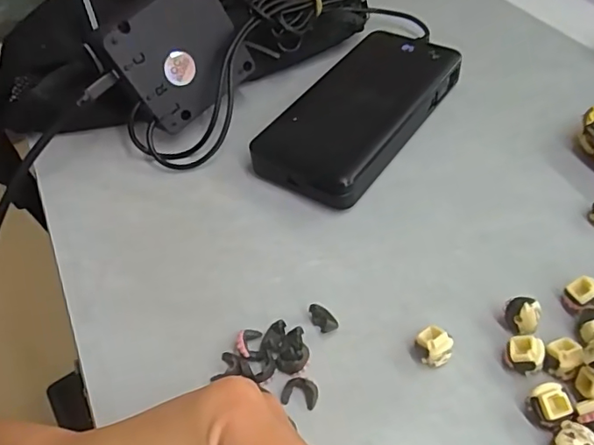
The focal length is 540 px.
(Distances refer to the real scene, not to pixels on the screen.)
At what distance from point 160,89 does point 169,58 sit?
20mm

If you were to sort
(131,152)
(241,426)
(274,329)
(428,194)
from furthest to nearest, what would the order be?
(131,152)
(428,194)
(274,329)
(241,426)

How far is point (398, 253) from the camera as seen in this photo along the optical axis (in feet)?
0.968

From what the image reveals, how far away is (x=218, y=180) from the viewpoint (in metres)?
0.344

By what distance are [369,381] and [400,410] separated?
1.9cm

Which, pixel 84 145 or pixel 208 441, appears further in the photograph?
pixel 84 145

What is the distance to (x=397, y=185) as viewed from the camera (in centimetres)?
32.8

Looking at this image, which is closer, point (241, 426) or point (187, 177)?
point (241, 426)

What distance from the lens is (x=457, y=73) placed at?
1.250 ft

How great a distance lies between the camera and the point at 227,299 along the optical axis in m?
0.284

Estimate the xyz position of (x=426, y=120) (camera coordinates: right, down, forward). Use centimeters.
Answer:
(8.6, -6.8, 36.1)

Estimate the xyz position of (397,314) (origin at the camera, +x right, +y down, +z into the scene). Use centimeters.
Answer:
(5.0, 4.6, 26.9)

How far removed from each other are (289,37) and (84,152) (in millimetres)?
164

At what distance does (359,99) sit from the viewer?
34.9 cm

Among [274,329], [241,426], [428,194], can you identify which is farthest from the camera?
[428,194]

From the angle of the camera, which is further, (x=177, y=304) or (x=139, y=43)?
(x=139, y=43)

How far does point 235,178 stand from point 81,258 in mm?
103

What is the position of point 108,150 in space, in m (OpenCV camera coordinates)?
(-0.131, -0.050, 0.376)

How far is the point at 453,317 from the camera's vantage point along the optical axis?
264 mm

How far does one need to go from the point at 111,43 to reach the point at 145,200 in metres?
0.094

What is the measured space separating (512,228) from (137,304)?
0.208 metres

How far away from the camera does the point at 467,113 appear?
0.366 metres

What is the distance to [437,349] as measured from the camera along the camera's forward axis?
242mm
